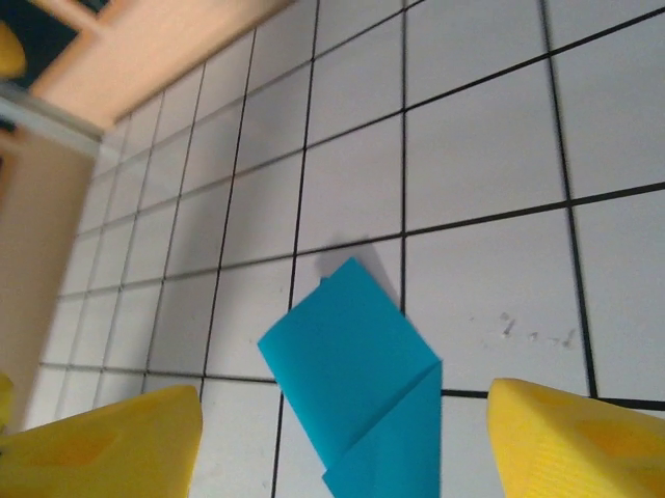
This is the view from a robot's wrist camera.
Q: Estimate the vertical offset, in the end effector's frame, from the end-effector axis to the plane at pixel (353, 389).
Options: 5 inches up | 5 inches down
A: 5 inches down
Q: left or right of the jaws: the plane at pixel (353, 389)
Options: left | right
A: right
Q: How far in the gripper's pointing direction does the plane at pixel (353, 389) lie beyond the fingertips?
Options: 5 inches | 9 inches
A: 5 inches
